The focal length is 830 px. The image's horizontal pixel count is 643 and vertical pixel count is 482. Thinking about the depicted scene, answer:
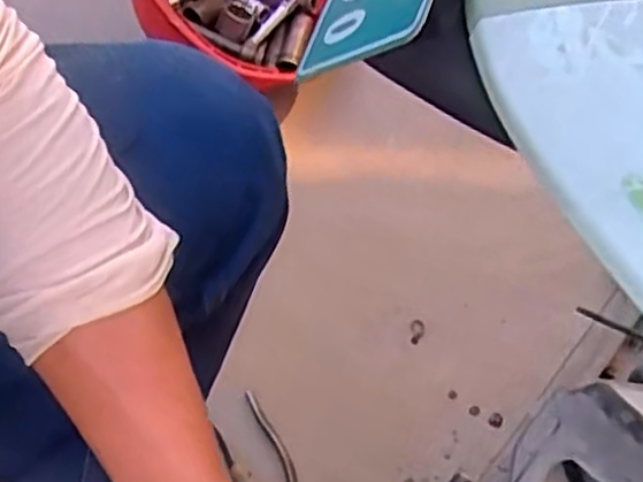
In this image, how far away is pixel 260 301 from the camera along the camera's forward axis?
2.734ft

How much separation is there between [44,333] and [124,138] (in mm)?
121

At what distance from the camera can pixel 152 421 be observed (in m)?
0.34

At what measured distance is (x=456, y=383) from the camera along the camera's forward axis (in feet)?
2.60

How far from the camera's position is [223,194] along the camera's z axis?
0.41 m

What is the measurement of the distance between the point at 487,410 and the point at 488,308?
0.327ft

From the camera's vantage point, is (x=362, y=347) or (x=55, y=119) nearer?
(x=55, y=119)

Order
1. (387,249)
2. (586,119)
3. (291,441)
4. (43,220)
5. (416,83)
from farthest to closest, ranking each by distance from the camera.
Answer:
(387,249) → (291,441) → (416,83) → (43,220) → (586,119)

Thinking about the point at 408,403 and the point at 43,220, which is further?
the point at 408,403

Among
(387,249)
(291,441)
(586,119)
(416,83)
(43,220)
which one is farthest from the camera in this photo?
(387,249)

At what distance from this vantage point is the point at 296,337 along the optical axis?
32.30 inches

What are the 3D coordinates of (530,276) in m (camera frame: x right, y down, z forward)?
(0.206, 0.036, 0.836)

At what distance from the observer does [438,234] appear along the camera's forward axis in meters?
0.84

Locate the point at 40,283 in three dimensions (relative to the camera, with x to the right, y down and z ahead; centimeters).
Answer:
(-11.6, 1.8, 33.9)

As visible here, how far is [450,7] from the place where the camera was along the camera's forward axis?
35.1 cm

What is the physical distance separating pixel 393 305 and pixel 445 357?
0.07 m

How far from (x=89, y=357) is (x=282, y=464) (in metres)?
0.44

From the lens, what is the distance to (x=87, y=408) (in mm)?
359

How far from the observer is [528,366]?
0.79 meters

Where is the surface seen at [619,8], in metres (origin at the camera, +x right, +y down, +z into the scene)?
(0.099, -0.077, 0.290)

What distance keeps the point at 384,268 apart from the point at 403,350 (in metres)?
0.08

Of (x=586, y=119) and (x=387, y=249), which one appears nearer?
(x=586, y=119)

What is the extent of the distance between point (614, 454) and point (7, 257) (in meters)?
0.30
